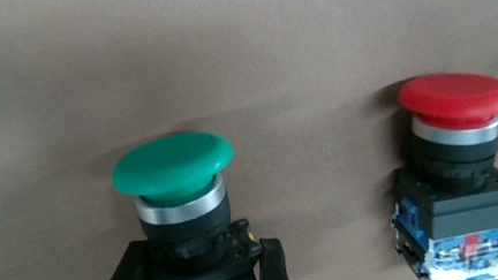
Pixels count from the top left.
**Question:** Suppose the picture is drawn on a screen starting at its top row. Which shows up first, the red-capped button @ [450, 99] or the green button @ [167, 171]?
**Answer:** the red-capped button

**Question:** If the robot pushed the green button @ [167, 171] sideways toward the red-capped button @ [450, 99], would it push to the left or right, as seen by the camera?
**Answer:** right

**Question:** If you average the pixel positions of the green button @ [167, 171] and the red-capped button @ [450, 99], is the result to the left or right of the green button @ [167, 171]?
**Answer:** right

